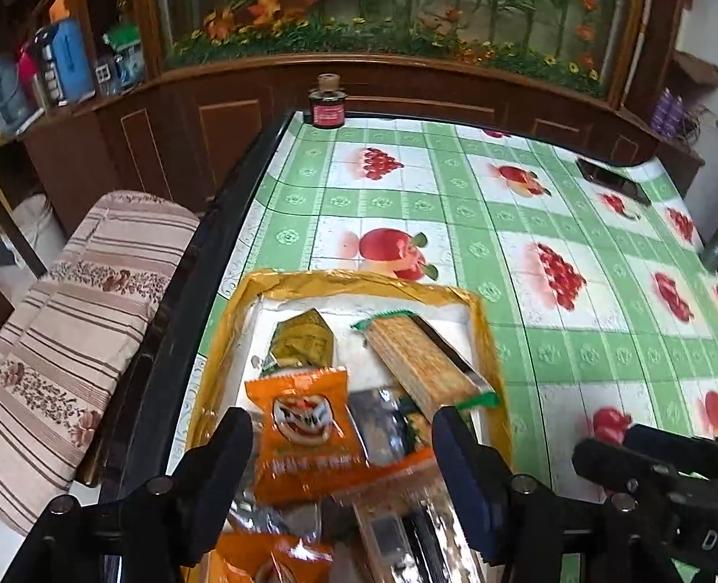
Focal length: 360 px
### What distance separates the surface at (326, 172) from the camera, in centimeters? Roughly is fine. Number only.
45

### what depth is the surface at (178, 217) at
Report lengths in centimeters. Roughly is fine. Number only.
70

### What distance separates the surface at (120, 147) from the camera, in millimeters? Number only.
1024

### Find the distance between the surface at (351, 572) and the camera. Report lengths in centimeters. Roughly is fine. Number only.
16

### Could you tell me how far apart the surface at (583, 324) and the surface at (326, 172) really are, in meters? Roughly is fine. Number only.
0.35

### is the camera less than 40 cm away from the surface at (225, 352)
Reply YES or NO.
YES.

